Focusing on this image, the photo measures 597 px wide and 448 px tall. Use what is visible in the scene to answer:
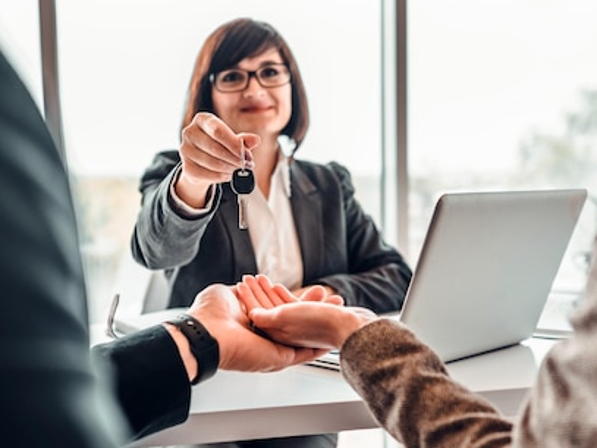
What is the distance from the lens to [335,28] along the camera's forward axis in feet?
8.84

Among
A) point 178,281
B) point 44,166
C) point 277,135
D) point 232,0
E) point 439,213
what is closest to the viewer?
point 44,166

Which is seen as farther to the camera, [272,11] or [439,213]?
[272,11]

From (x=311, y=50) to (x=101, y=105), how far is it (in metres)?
0.68

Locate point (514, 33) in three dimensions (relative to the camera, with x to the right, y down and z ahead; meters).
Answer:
(0.74, -0.65, 2.85)

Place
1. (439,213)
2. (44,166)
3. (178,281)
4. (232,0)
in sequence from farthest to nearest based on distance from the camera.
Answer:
(232,0)
(178,281)
(439,213)
(44,166)

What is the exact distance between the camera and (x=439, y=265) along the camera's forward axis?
124cm

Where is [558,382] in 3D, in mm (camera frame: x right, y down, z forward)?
(205, 125, 645)

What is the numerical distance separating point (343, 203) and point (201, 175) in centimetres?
58

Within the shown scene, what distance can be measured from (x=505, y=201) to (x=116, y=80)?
1.57 m

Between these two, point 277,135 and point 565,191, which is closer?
point 565,191

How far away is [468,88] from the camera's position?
2.83 meters

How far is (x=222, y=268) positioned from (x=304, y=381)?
2.13ft

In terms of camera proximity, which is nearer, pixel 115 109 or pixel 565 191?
pixel 565 191

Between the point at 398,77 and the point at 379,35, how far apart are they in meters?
0.18

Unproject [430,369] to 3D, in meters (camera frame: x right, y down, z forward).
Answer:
(0.13, 0.14, 0.82)

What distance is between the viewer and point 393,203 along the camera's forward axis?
2686mm

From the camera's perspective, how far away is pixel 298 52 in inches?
105

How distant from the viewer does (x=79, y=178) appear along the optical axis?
2519mm

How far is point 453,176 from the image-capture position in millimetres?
2845

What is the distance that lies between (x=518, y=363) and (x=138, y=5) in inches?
67.3

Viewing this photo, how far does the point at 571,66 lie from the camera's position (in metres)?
2.92

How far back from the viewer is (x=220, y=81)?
6.69 feet
